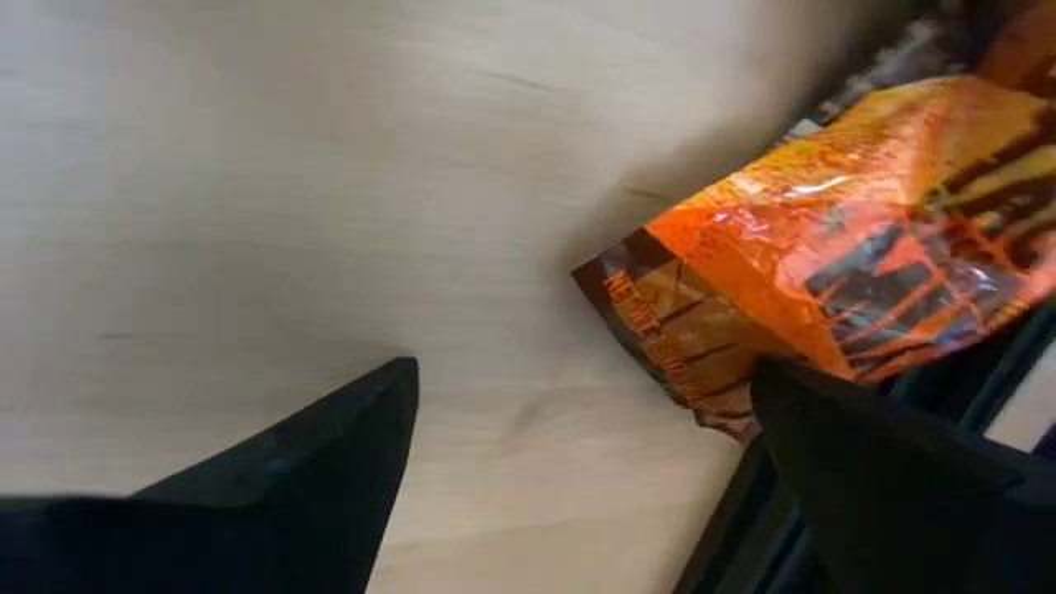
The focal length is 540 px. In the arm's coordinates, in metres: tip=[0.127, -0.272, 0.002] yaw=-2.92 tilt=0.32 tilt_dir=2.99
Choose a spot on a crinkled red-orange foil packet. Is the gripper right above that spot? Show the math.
Crinkled red-orange foil packet: at (858, 263)
Going straight down, the gripper lands at: (555, 351)
Error right in the image ≈ 0.050 m
Error up in the image ≈ 0.027 m
Image right, in the arm's axes = (cos(yaw), sin(yaw)) = (cos(-2.92), sin(-2.92)) = (-0.976, -0.220)
Image up, in the arm's axes = (-sin(yaw), cos(yaw)) = (0.220, -0.976)
Move = error right * image right + error up * image up = 0.050 * (-0.976, -0.220) + 0.027 * (0.220, -0.976) = (-0.043, -0.037) m
Goal = tip + move = (0.127, -0.272) + (-0.043, -0.037) = (0.084, -0.309) m
Distance to move = sqrt((-0.043)^2 + (-0.037)^2) = 0.057 m
Lined up (within 0.02 m)? 0.057 >= 0.02, so no
